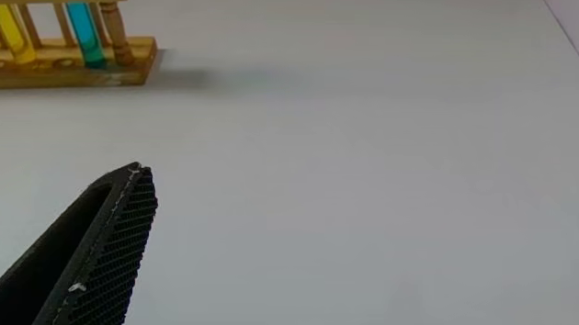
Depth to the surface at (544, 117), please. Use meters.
0.449 meters
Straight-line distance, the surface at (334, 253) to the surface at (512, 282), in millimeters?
98 millimeters
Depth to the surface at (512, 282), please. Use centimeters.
31.2 centimeters
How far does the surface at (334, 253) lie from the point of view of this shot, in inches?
13.2 inches
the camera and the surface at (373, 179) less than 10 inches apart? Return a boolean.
false
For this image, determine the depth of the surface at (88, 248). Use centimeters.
9.5 centimeters
